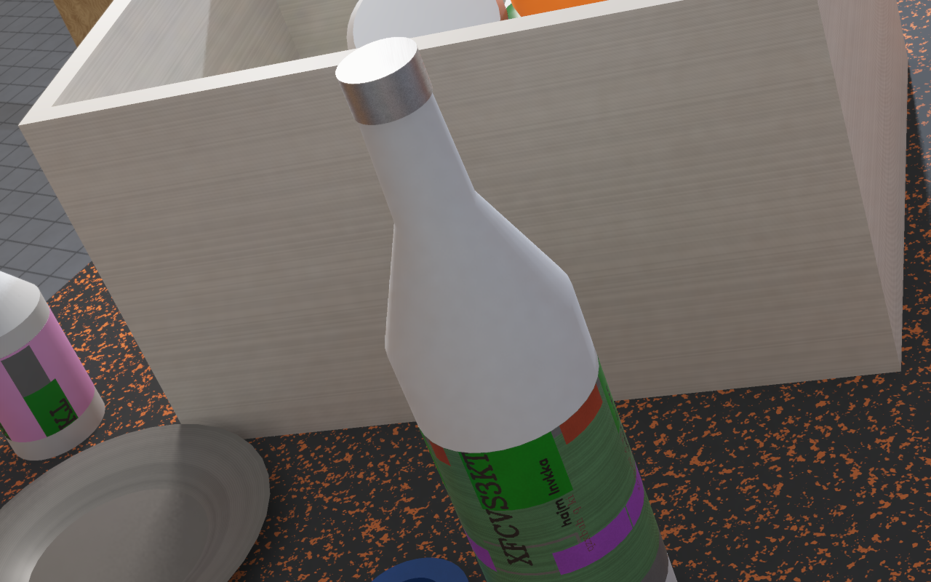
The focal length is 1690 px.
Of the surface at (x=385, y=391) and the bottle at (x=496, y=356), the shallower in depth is the bottle at (x=496, y=356).
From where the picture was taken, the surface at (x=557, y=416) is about 25.0 in away.
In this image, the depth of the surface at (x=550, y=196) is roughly 31.7 in.
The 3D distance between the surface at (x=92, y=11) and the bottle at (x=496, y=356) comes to 85.8 in.
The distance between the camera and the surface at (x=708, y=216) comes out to 31.3 in.
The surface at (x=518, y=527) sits 25.9 in from the camera.
